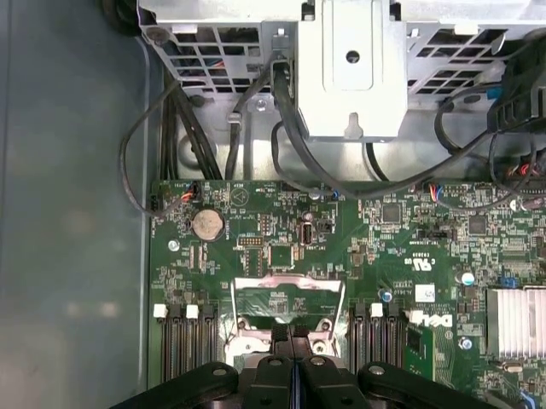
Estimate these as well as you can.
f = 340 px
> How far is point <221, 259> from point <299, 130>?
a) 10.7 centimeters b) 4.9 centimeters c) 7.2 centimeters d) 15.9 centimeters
a) 10.7 centimeters
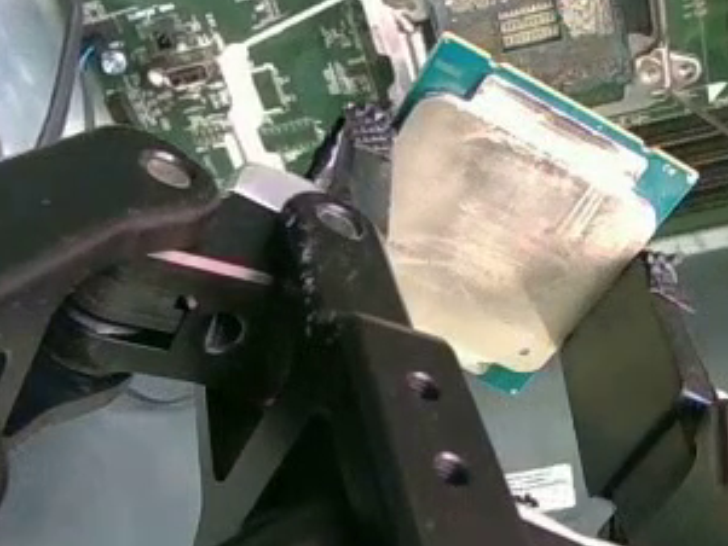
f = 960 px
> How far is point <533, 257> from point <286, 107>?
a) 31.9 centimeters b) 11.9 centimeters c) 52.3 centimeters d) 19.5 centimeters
d) 19.5 centimeters
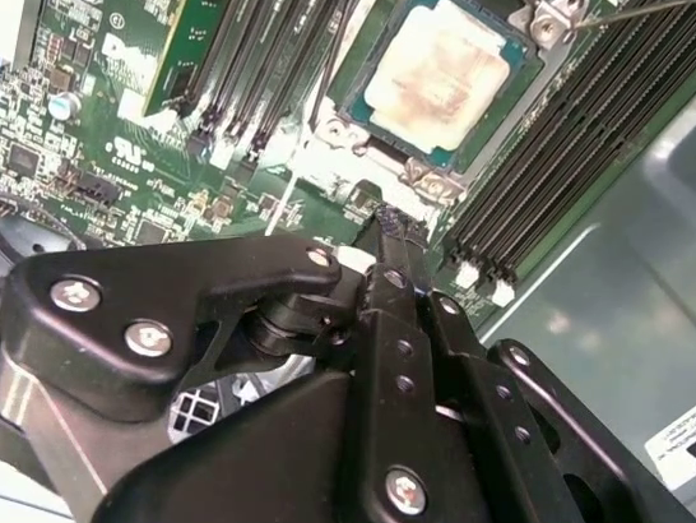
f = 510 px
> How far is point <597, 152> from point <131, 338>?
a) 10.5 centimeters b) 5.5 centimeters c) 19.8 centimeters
c) 19.8 centimeters
